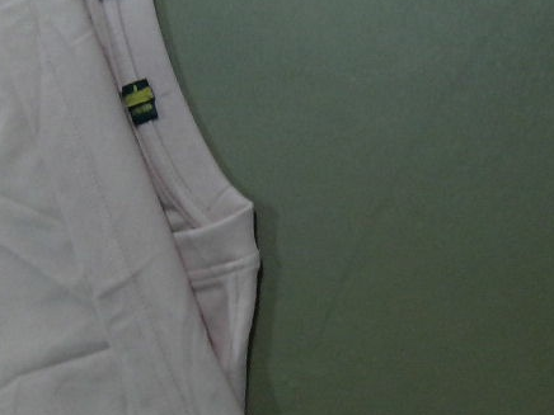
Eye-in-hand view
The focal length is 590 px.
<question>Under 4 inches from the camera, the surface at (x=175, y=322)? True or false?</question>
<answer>false</answer>
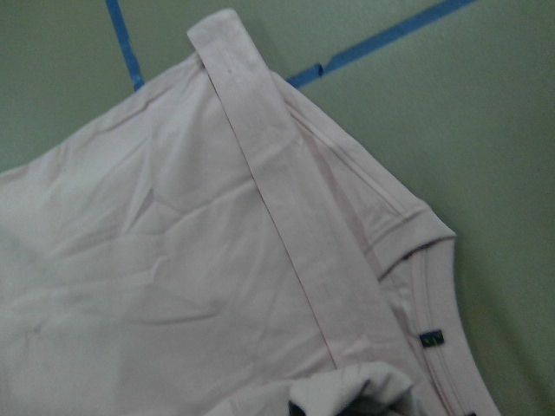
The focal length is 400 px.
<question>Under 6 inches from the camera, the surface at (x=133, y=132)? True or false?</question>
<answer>false</answer>
